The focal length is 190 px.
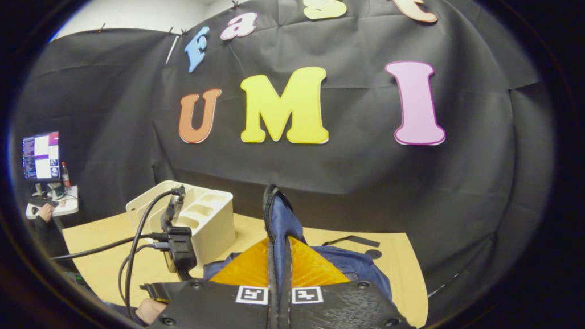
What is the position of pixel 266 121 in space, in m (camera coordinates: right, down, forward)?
(-0.095, -0.184, 0.678)

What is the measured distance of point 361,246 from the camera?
1.763 feet

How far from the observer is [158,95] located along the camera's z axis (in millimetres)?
972

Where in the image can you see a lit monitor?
[41, 156]

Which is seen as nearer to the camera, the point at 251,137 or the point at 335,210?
the point at 335,210

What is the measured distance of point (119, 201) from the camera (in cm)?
77.0

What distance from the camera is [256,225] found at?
27.87 inches

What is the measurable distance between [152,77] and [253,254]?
1428 millimetres

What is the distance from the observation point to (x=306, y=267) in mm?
94

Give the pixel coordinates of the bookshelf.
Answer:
[200,216]

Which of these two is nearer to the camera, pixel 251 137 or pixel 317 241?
pixel 317 241

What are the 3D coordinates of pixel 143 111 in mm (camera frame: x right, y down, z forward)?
(-971, -420, 900)

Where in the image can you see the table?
(103, 255)

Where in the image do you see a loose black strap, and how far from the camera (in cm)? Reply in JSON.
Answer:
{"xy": [366, 241], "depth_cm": 56.5}

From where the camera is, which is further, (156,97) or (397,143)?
(156,97)

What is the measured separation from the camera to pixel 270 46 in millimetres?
648

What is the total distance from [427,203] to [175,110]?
132.0 centimetres

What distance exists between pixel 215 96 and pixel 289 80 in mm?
388

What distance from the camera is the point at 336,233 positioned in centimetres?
63.5

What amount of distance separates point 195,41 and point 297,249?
1383 mm

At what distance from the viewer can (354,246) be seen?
0.545 meters
